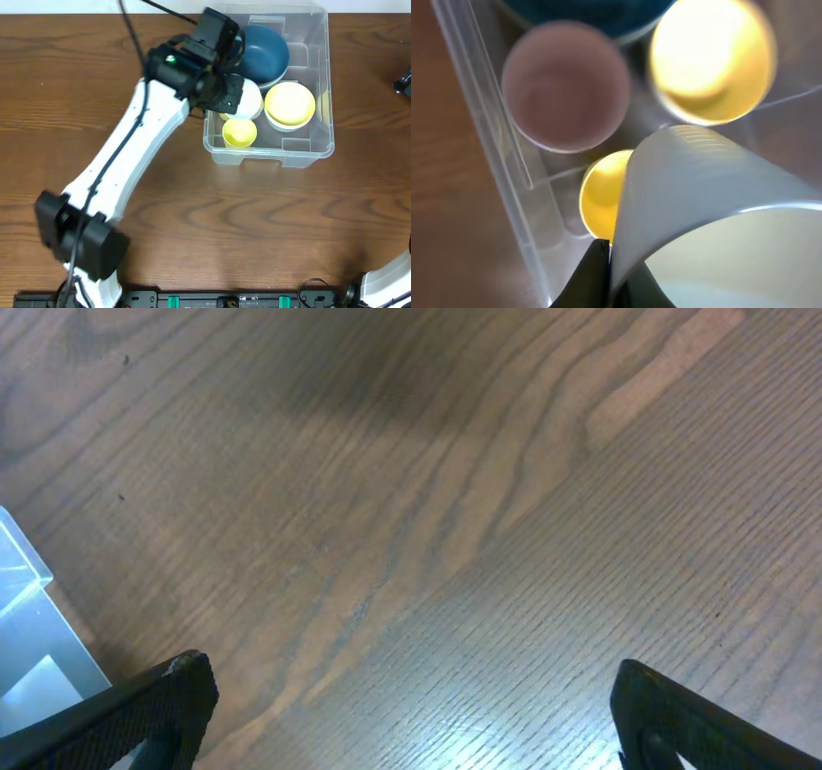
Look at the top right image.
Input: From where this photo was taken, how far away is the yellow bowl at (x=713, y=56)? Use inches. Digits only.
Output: 12
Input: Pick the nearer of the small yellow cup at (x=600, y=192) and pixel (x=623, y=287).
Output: pixel (x=623, y=287)
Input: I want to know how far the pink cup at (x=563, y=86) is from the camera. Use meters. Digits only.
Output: 0.18
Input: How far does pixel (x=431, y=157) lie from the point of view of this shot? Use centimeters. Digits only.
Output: 27
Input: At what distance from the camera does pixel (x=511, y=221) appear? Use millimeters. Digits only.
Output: 287
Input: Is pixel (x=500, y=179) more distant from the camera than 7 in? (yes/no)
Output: yes
